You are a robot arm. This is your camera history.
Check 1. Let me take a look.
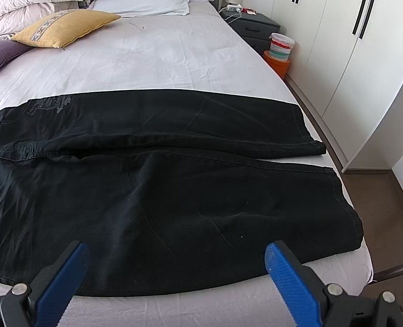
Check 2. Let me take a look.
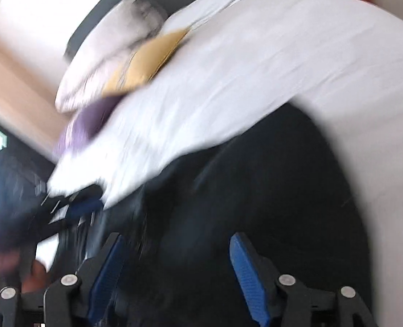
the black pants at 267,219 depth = 190 mm.
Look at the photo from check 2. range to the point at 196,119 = 430 mm.
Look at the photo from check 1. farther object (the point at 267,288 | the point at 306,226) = The point at 306,226.
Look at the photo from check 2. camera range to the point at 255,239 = 187 mm.
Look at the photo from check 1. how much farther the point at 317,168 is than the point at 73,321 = 165 mm.
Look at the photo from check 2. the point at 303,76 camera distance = 310 mm.
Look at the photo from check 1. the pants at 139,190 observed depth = 277 mm.
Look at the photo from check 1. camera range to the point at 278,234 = 261 mm.
